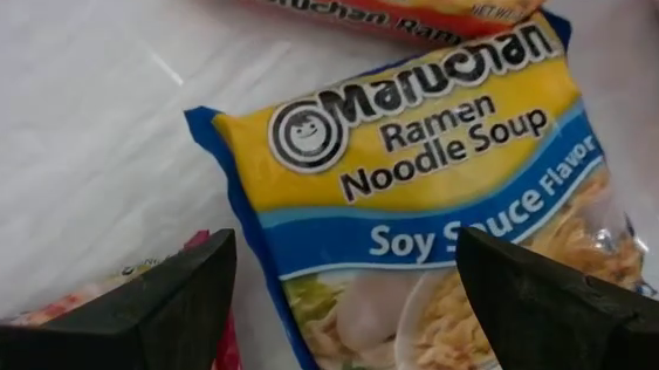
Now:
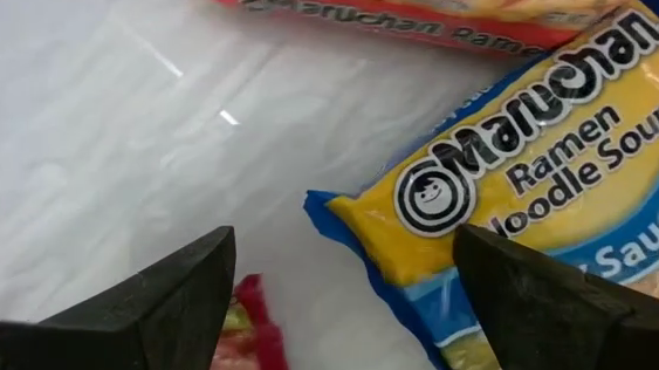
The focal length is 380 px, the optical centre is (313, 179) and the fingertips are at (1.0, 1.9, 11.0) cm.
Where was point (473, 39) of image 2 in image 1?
[418, 31]
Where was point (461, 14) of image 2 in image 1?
[402, 5]
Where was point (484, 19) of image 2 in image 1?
[422, 10]
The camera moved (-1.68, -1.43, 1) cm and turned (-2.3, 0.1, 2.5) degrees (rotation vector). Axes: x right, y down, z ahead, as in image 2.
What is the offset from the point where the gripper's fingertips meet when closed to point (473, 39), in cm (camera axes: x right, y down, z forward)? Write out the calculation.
Same point in image 1: (418, 31)
Lens distortion: small
With the camera's turn undone = (418, 31) rotated by (2.3, -0.1, -2.5) degrees = (412, 9)
Parallax in x = 412 - 473 = -61 px
Pixels from centre = 412 - 313 = 99 px
Depth = (focal length * move right - pixels from centre * move ahead) / parallax = (380 * (-1.68) - 99 * 1) / (-61) = (-638.4 - 99) / (-61) = -737.4 / (-61) = 12.1 cm
Right of the camera = (x - centre x) * depth / focal length = (473 - 313) * 12.1 / 380 = 5.1 cm
Down from the camera = (y - centre y) * depth / focal length = (39 - 179) * 12.1 / 380 = -4.5 cm
Offset = (right, down, depth) - fingertips = (5.1, -4.5, 12.1) - (1.0, 1.9, 11.0) = (4.1, -6.4, 1.1) cm
Between the fingers? no
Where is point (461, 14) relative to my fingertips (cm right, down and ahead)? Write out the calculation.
Same point in image 1: (402, 5)
Lens distortion: small
With the camera's turn undone = (402, 5) rotated by (2.3, -0.1, -2.5) degrees = (395, -18)
Parallax in x = 395 - 461 = -66 px
Pixels from centre = 395 - 313 = 82 px
Depth = (focal length * move right - pixels from centre * move ahead) / parallax = (380 * (-1.68) - 82 * 1) / (-66) = (-638.4 - 82) / (-66) = -720.4 / (-66) = 10.9 cm
Right of the camera = (x - centre x) * depth / focal length = (461 - 313) * 10.9 / 380 = 4.2 cm
Down from the camera = (y - centre y) * depth / focal length = (14 - 179) * 10.9 / 380 = -4.7 cm
Offset = (right, down, depth) - fingertips = (4.2, -4.7, 10.9) - (1.0, 1.9, 11.0) = (3.2, -6.6, -0.1) cm
Between the fingers? no
